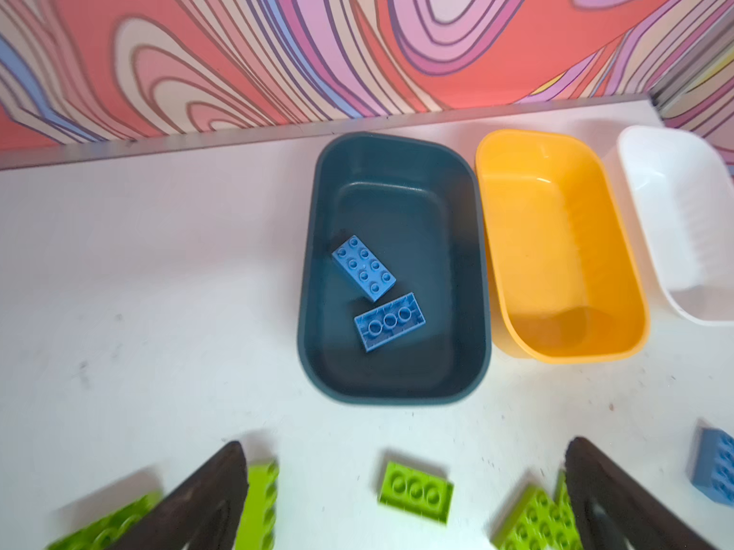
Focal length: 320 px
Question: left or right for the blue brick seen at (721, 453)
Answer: Looks like right.

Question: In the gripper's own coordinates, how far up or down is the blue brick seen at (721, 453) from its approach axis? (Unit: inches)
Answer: The up/down move of the end effector in its own frame that lines it up with the blue brick seen at (721, 453) is 8.7 inches down.

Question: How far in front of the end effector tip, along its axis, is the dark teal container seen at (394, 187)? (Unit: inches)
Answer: 12.8 inches from the fingertips.

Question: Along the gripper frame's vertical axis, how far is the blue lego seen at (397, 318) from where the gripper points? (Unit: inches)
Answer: For the arm to point straight at the blue lego seen at (397, 318), its up/down shift in the gripper's own frame is 3.4 inches down.

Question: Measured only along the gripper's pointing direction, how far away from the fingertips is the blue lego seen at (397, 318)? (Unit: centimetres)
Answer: Roughly 20.7 centimetres ahead of the tips.

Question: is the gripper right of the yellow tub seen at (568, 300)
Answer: no

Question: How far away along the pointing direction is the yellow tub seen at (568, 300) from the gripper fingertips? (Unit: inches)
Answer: Roughly 10.6 inches.

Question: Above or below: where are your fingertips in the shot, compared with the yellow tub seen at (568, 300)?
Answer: In the shot, the fingertips are below the yellow tub seen at (568, 300).

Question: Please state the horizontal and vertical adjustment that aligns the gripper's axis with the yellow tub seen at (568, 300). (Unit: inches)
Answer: It's 8.0 inches right and 4.1 inches down in the gripper's frame.

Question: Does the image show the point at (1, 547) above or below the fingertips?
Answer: In the image, the point at (1, 547) is below the fingertips.

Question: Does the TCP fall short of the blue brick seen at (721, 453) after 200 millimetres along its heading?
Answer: no

